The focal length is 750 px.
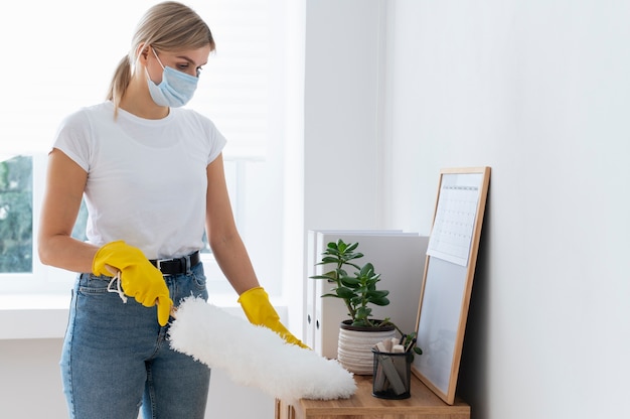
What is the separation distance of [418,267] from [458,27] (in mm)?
545

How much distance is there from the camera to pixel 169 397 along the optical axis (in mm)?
1600

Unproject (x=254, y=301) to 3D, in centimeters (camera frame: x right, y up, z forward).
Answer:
(-14, -21, 169)

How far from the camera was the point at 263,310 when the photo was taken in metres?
1.69

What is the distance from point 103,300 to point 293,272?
45.0 inches

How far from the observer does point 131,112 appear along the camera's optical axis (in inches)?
63.9

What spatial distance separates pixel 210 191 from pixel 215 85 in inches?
49.1

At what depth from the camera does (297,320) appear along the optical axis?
97.7 inches

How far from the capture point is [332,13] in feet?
7.81

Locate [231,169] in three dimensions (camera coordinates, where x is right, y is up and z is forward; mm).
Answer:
(-342, 164, 3080)

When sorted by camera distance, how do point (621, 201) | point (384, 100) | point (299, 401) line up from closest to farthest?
point (621, 201) < point (299, 401) < point (384, 100)

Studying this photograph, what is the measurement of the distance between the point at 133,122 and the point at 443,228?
699 mm

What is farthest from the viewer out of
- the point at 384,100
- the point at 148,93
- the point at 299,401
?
the point at 384,100

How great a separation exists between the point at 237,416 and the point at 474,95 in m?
1.73

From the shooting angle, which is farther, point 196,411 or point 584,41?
point 196,411

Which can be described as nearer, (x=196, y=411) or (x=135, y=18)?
(x=196, y=411)

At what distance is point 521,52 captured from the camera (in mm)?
1302

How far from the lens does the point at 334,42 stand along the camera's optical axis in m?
2.39

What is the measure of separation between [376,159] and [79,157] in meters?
1.14

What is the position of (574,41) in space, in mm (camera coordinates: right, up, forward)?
(382, 247, 1103)

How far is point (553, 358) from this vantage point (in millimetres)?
1163

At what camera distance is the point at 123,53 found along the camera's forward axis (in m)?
2.90

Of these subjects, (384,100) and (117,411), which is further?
(384,100)
